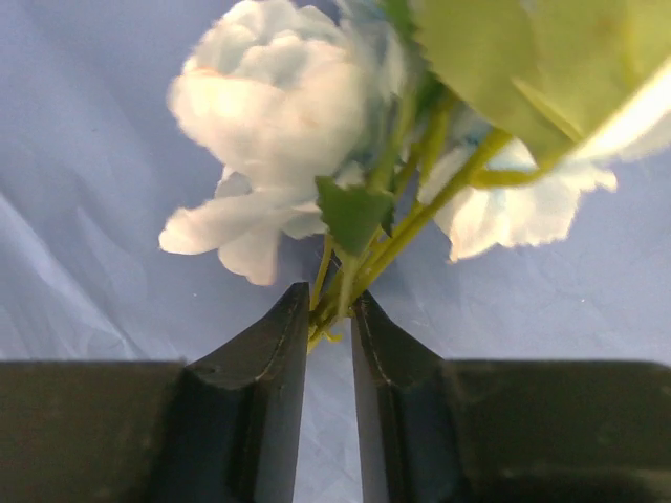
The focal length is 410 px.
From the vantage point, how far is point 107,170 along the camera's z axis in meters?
0.156

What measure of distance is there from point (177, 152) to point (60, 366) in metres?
0.124

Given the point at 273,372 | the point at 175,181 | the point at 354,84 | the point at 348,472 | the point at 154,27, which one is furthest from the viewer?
the point at 348,472

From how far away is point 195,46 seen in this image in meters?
0.127

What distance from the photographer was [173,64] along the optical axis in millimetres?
131

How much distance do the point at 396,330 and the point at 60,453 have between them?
0.080 m

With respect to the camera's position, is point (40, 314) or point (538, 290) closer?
point (538, 290)

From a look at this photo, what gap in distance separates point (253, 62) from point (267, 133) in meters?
0.021

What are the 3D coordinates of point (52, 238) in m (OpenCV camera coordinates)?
(-0.127, -0.006, 0.181)

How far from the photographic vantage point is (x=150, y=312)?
0.612ft

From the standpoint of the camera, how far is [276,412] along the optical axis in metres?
0.063

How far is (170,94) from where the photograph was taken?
136 mm

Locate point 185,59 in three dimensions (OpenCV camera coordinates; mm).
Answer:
(-48, -61, 129)

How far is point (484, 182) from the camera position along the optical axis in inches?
3.92

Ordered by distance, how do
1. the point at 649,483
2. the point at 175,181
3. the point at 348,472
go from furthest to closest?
the point at 348,472 > the point at 175,181 > the point at 649,483

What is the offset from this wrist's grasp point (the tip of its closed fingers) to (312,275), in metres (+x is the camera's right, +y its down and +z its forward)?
(-0.006, -0.009, 0.002)

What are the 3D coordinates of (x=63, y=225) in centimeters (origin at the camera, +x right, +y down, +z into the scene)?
(-11.8, -1.1, 17.6)

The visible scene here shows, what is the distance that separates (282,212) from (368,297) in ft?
0.138

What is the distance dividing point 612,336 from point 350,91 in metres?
0.117

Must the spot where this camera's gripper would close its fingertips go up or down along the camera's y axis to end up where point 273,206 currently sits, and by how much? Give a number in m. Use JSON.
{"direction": "up", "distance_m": 0.030}

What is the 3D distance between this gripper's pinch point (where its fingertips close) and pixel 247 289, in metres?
0.036

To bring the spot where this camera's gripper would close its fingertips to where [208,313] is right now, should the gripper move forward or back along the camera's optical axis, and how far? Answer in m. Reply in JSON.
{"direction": "forward", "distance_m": 0.027}

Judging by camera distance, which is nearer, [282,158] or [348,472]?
[282,158]

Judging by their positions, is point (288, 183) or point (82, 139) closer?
point (288, 183)

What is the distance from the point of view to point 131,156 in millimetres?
151

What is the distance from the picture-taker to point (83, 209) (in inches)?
6.64

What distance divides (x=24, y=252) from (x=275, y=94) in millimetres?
165
